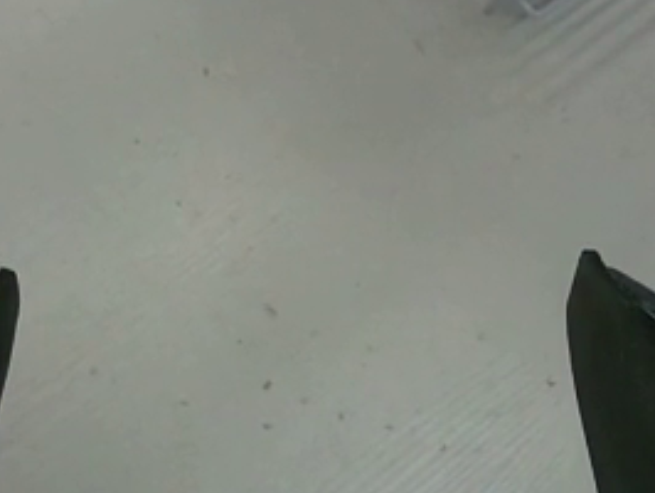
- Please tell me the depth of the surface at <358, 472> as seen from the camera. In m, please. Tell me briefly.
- 0.383m from the camera.
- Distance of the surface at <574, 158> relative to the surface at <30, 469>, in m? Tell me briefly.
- Looks like 0.270m.
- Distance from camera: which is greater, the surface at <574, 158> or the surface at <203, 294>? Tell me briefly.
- the surface at <574, 158>
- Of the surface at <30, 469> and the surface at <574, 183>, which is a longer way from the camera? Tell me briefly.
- The surface at <574, 183>, by depth.
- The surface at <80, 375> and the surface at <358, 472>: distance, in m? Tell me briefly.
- Close to 0.113m.
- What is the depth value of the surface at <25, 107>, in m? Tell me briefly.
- Estimated at 0.383m.
